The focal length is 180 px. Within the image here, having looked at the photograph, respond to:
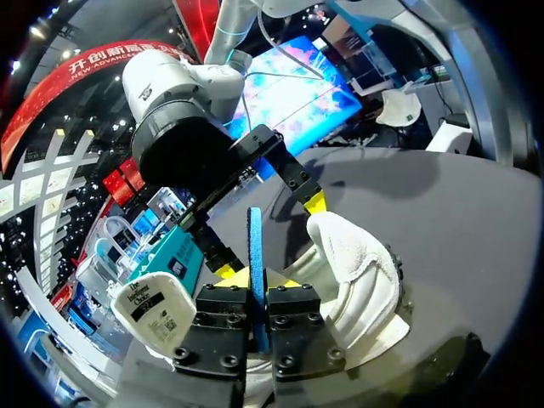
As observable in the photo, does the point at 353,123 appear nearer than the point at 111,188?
Yes

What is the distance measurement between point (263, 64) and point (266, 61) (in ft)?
0.204

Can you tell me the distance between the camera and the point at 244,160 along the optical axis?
0.148 meters

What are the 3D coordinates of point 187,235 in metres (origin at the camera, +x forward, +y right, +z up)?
(0.579, -0.273, -0.113)

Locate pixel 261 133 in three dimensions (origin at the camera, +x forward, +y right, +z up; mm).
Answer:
(143, -4, 59)

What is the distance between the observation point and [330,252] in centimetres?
9.4

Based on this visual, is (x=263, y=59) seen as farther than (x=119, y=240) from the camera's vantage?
No

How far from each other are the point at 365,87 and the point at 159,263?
4.955 m

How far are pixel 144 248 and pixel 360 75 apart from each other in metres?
7.840

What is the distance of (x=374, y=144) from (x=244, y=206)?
2091 mm

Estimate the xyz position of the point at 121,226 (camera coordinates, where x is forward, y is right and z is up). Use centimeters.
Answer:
(461.1, -490.8, -78.8)

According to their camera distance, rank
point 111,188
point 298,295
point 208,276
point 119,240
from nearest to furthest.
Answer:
point 298,295, point 208,276, point 119,240, point 111,188

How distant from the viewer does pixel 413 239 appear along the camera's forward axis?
0.501 feet

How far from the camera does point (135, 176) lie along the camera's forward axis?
5.382 metres

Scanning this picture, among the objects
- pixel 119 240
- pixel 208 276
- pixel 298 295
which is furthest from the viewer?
pixel 119 240

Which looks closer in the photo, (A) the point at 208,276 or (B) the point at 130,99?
(B) the point at 130,99

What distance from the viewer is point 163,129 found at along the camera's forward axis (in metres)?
0.090

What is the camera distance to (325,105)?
2.019m

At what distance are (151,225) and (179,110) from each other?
648.4cm

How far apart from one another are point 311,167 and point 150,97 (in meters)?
0.543

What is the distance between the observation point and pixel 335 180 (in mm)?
407

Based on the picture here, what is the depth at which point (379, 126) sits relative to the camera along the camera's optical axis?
229.8cm

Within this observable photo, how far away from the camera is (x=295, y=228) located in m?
0.364
